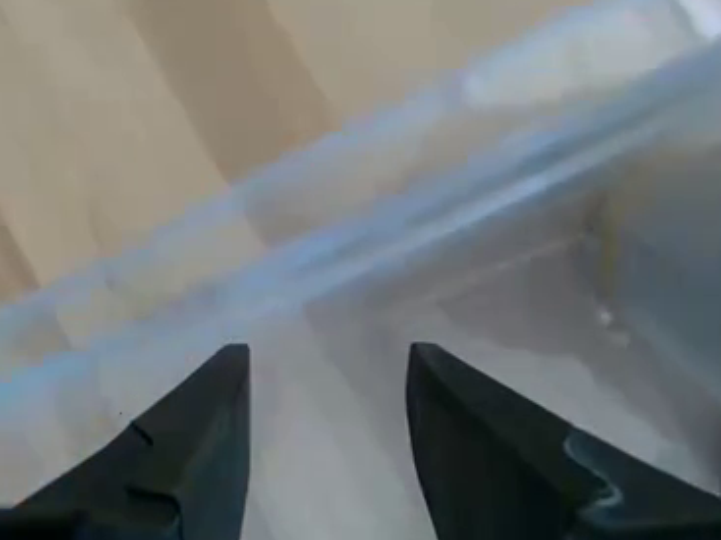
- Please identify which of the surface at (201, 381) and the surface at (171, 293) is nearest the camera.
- the surface at (201, 381)
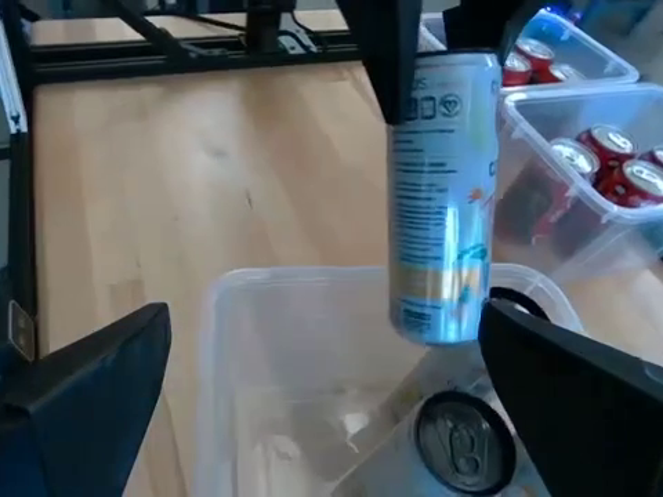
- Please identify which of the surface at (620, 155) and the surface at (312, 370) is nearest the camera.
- the surface at (312, 370)
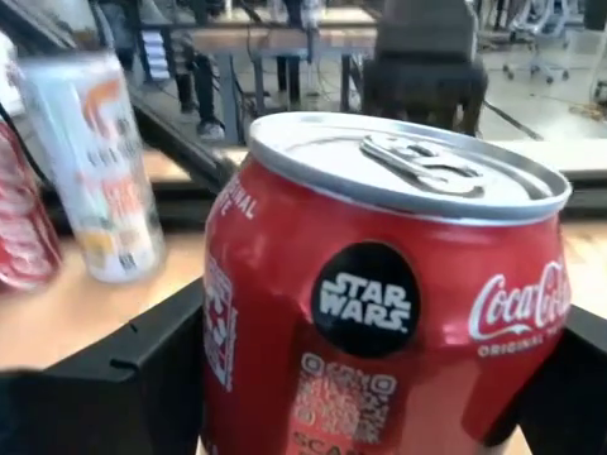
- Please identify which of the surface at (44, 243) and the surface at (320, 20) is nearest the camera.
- the surface at (44, 243)
